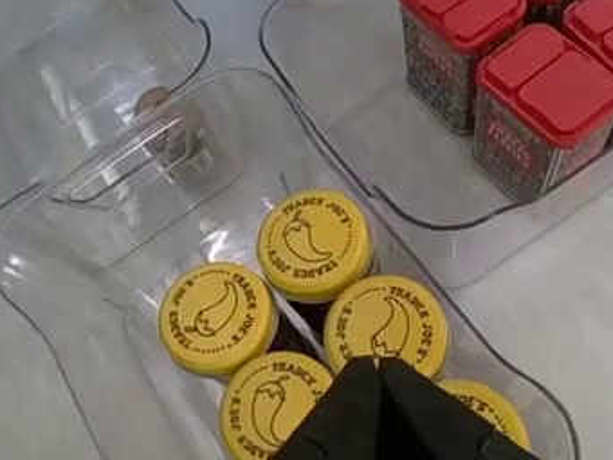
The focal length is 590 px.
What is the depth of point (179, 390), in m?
0.357
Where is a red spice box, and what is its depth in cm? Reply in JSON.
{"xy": [554, 98], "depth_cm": 28.4}
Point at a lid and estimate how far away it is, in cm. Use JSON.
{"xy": [217, 309], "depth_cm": 25.0}
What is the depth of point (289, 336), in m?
0.266
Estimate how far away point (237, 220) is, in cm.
39.2
